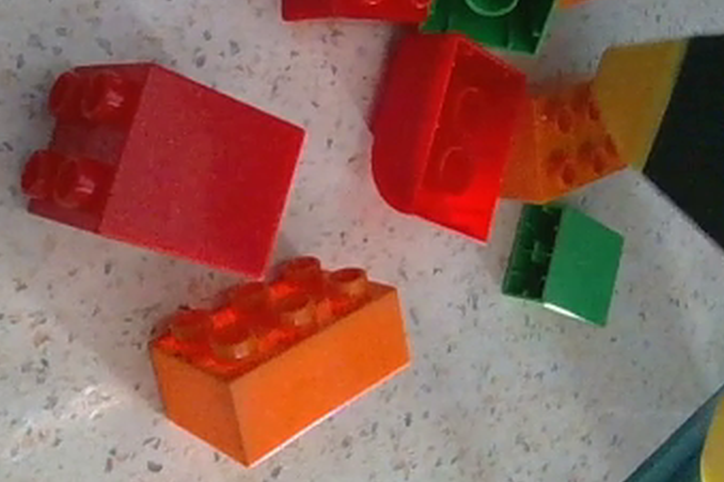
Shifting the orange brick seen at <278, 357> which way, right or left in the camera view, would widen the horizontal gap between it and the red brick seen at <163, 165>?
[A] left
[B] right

B

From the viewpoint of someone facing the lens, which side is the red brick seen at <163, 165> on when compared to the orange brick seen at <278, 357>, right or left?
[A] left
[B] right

B

